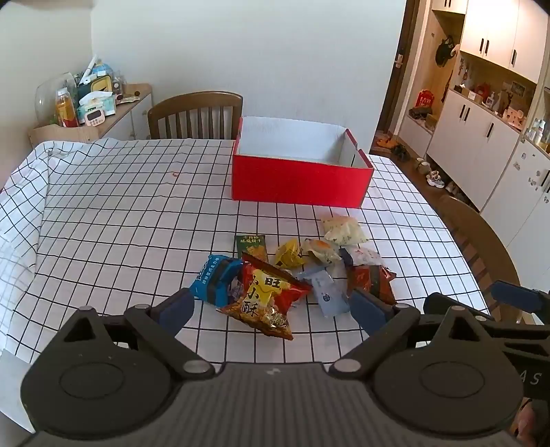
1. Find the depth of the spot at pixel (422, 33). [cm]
~190.9 centimetres
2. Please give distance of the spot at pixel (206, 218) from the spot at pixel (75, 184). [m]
~0.400 metres
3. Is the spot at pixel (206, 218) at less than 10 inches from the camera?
no
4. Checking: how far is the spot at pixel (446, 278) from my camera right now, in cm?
~42.3 centimetres
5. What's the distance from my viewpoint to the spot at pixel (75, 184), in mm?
~516 millimetres
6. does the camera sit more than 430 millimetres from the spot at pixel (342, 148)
yes
